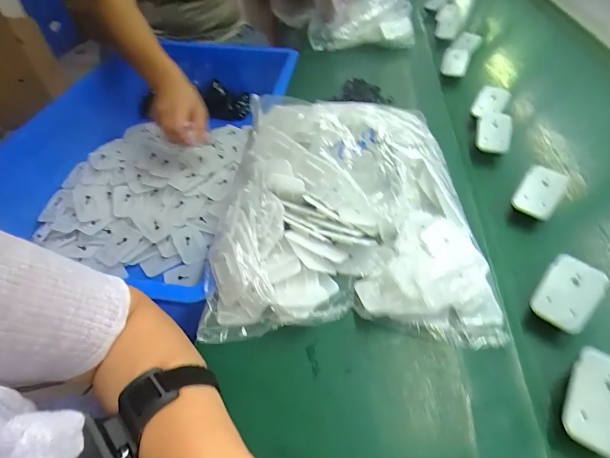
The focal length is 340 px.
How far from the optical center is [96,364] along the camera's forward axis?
0.873 ft

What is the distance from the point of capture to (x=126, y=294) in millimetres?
287

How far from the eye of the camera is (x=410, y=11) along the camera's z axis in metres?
0.662

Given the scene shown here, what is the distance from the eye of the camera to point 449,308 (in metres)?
0.317

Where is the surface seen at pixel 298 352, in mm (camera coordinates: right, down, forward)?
(-6, 114, 314)

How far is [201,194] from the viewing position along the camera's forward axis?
23.34 inches

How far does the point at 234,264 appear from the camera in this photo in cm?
33.8

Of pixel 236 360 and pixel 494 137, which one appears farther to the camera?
pixel 494 137

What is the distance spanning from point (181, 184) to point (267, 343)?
0.373 metres

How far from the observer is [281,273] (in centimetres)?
33.8

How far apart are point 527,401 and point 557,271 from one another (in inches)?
4.87

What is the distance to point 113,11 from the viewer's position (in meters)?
0.593

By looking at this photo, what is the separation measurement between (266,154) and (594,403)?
14.91 inches

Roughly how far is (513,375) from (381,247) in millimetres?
162

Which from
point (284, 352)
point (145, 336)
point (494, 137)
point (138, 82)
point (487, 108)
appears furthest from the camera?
point (138, 82)

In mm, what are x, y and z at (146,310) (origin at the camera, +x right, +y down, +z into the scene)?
(-143, 74, 307)

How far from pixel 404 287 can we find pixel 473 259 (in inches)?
2.98

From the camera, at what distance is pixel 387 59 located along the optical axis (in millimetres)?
636

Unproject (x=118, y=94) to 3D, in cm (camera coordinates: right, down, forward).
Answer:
(-37.4, -27.0, 68.4)

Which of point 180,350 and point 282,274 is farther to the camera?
point 282,274

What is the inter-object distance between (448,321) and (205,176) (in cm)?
46.3

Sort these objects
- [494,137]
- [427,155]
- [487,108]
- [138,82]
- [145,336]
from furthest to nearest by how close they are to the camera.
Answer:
[138,82] > [487,108] > [494,137] > [427,155] > [145,336]

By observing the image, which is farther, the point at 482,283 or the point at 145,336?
the point at 482,283
